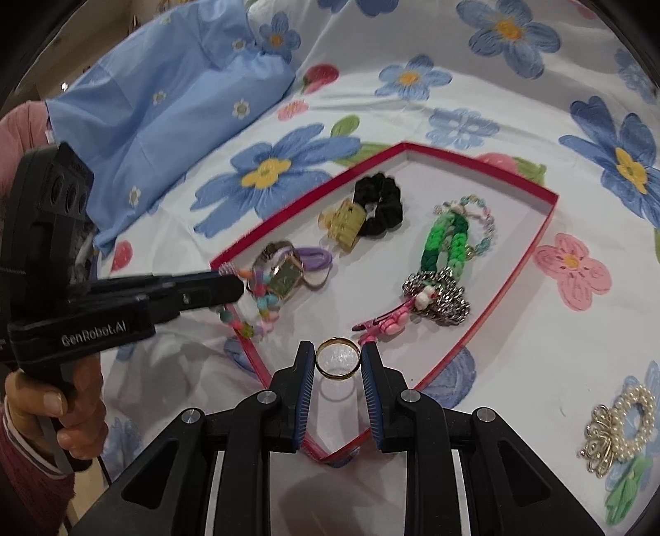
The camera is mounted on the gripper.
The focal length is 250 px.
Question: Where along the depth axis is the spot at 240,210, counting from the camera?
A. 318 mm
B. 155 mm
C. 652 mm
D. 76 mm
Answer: A.

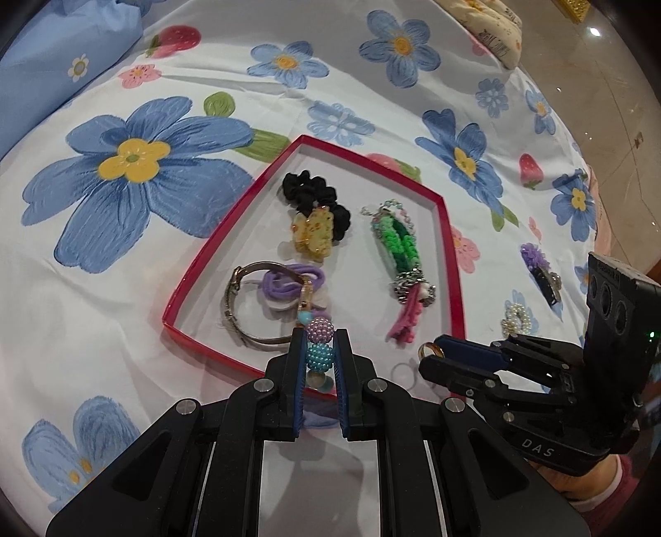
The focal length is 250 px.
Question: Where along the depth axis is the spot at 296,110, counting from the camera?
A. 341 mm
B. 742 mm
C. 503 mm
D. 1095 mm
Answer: A.

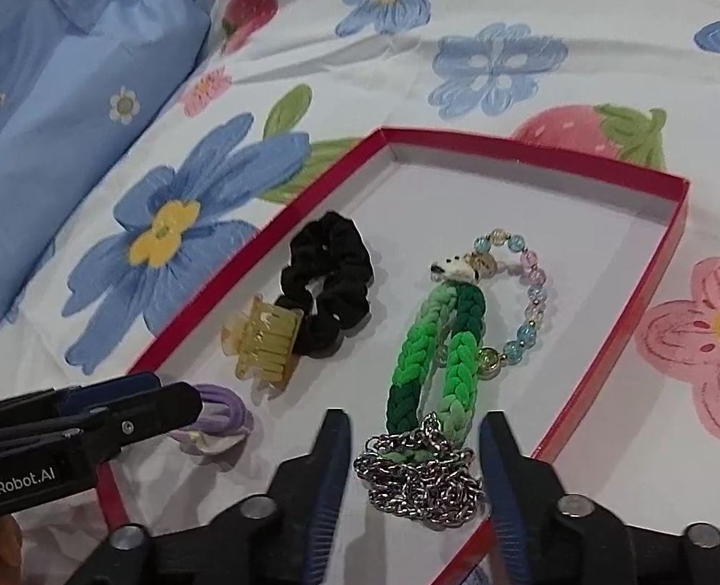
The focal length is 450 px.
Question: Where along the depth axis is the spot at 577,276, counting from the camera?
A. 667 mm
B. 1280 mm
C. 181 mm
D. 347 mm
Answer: C.

